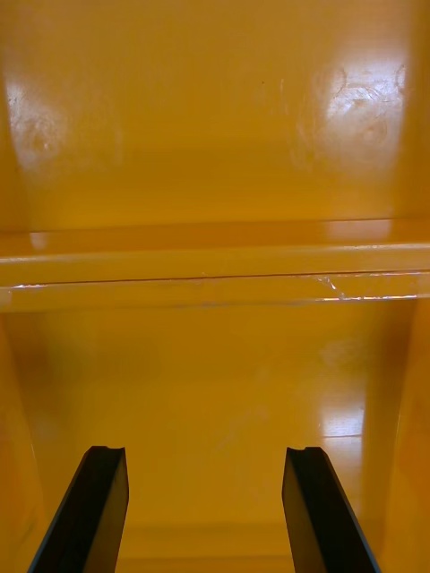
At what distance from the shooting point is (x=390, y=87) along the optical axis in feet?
0.706

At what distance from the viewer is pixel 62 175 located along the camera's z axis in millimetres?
229

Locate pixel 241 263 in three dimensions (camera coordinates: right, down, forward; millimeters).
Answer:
(17, -12, 182)

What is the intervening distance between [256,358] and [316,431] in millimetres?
84

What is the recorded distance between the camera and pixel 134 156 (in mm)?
226

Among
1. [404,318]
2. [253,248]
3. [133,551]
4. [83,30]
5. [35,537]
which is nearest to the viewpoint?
[253,248]

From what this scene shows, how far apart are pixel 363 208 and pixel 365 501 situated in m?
0.257

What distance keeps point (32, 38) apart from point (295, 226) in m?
0.194

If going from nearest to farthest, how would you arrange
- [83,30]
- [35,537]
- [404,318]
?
[83,30] < [404,318] < [35,537]

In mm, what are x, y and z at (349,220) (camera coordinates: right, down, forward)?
(97, -45, 240)

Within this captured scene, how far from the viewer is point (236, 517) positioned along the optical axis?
313 mm

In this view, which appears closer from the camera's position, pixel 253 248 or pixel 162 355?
pixel 253 248

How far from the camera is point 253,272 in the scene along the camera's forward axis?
183mm

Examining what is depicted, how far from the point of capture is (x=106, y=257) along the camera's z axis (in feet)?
0.593

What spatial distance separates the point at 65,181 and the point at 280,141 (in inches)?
5.57

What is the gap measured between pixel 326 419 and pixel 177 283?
0.185 metres

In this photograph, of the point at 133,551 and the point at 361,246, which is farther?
the point at 133,551

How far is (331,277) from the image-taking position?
18.3 centimetres

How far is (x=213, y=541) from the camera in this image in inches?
12.65

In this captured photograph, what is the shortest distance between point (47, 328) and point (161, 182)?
135 millimetres

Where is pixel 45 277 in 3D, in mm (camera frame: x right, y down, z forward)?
(-84, -4, 183)

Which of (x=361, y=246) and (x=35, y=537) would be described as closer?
(x=361, y=246)

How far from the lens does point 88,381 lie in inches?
10.73
